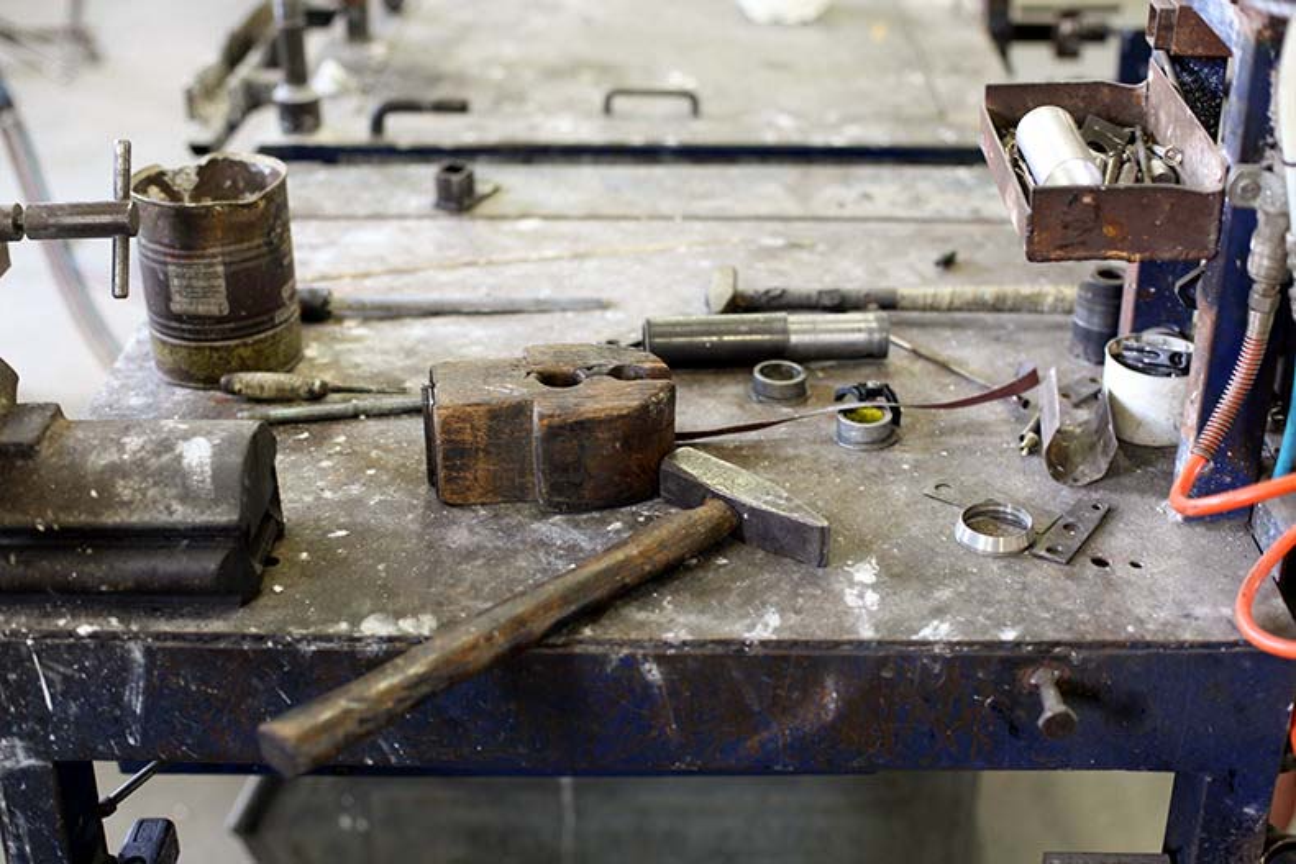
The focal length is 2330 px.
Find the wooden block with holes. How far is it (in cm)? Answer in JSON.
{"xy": [552, 427], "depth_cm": 139.0}
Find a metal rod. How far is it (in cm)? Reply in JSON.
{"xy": [435, 304], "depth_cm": 173.3}
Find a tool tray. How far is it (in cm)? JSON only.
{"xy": [1109, 205], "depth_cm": 134.3}
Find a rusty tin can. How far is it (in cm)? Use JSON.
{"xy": [219, 268], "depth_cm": 153.9}
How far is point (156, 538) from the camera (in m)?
1.325
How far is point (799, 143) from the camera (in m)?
2.165
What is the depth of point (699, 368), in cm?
163.1
